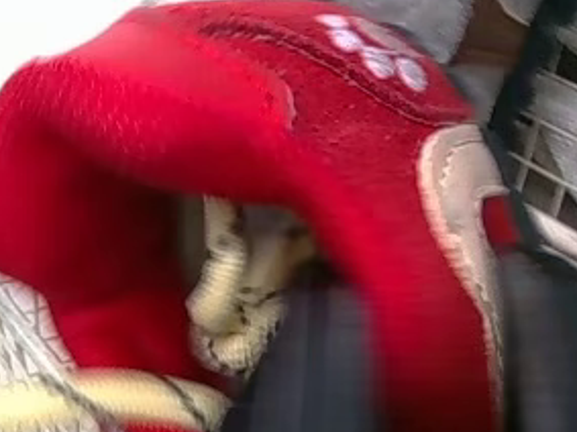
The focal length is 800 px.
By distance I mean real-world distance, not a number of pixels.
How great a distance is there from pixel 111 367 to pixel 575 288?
58mm

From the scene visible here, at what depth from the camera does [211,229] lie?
99 millimetres

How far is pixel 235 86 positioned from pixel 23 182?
1.18 inches

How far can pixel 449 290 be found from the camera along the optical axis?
0.07 metres

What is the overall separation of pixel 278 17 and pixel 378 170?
0.04 meters

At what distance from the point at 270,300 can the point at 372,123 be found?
0.03 m

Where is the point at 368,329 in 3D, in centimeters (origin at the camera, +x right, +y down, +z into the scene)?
(0.7, 1.1, 7.4)

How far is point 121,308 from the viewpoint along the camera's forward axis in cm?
10.6

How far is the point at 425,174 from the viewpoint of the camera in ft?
0.27

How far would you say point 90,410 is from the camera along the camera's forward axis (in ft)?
0.32

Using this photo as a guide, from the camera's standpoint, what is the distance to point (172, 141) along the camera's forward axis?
8.2 cm

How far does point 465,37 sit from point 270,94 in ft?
0.29

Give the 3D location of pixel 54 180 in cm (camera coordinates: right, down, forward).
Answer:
(-2.8, -0.4, 9.6)

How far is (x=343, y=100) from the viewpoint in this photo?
8.6cm

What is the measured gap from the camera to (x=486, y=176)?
0.300 feet

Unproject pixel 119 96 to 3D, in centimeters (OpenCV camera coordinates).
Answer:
(-1.7, -1.2, 8.4)

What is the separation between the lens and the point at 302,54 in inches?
3.56
